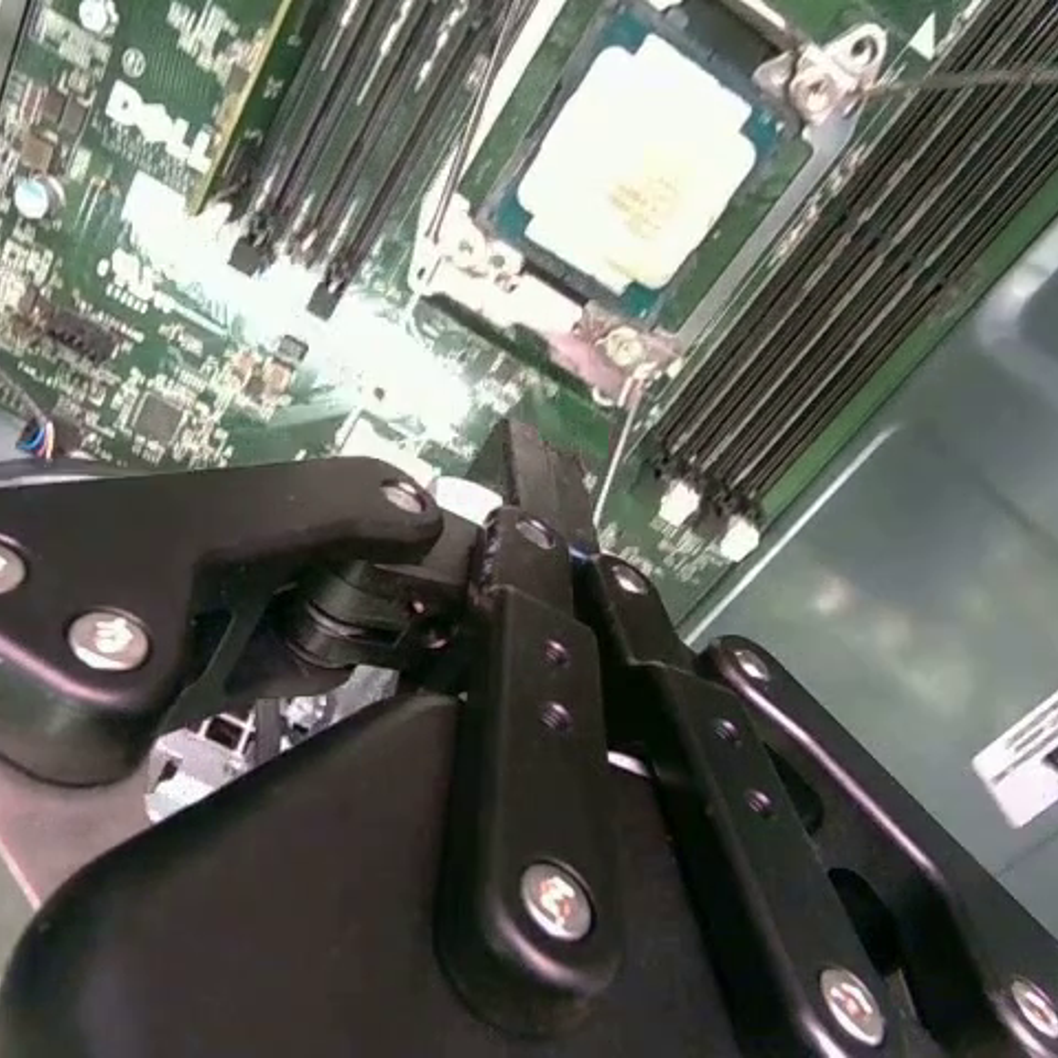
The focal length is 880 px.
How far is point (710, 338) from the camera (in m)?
0.224
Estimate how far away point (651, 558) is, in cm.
25.9
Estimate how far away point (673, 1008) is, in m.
0.069
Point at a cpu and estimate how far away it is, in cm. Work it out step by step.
Location: (653, 162)
Opposite edges: (560, 115), (717, 220)
Size in pixels = √((717 - 560)² + (220 - 115)²) = 189 px
Actual size ≈ 4.4 cm
Distance from the camera = focal length × actual size / size in pixels = 880 × 4.4 / 189 = 20.5 cm
